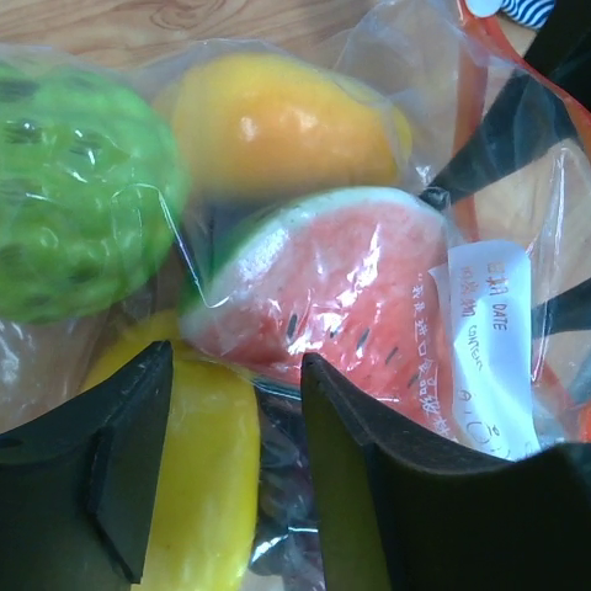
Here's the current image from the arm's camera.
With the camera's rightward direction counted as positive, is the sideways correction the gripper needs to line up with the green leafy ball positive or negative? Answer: Negative.
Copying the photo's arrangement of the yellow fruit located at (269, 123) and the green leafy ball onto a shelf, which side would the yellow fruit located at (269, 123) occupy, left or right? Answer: Right.
